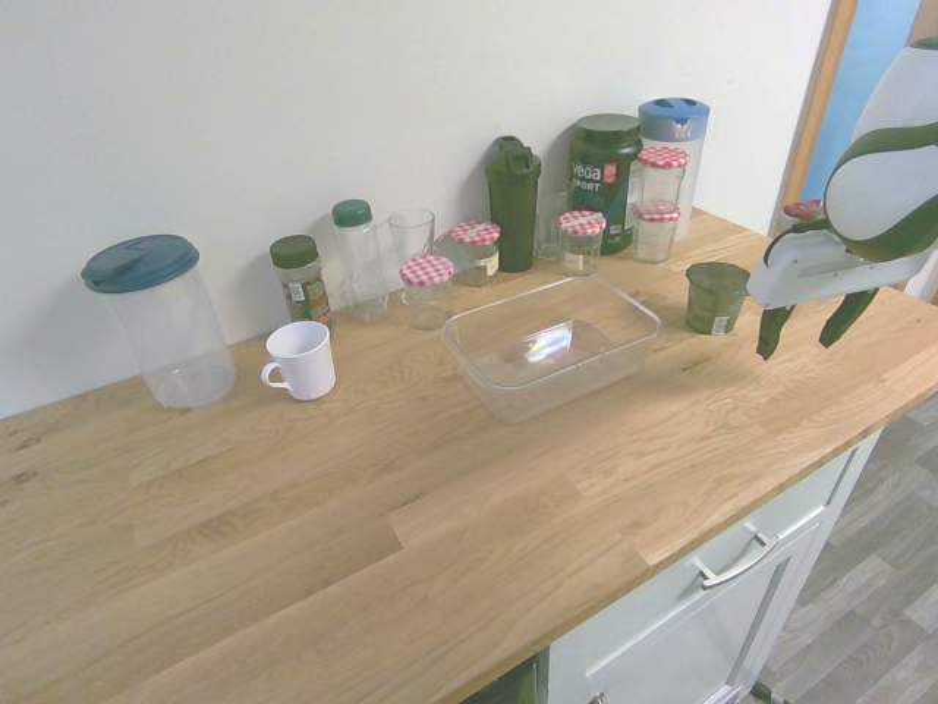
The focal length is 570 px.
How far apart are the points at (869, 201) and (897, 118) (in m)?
0.123
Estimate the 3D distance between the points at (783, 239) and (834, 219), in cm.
11.5
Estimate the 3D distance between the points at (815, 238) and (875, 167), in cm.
16.7
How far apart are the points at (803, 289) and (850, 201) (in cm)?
18.8
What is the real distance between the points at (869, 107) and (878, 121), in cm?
1.8
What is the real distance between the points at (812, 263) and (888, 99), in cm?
16.0
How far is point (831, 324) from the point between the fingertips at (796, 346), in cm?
4.7
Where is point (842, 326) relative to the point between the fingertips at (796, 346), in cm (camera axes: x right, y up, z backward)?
4.1, 2.4, 2.5
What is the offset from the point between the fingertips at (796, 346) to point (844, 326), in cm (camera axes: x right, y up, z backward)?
4.4, 2.4, 2.5
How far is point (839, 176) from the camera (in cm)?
45.3
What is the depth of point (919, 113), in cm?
47.4
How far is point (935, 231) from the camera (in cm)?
40.6
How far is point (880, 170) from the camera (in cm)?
42.0
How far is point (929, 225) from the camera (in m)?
0.403
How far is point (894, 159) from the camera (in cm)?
41.1
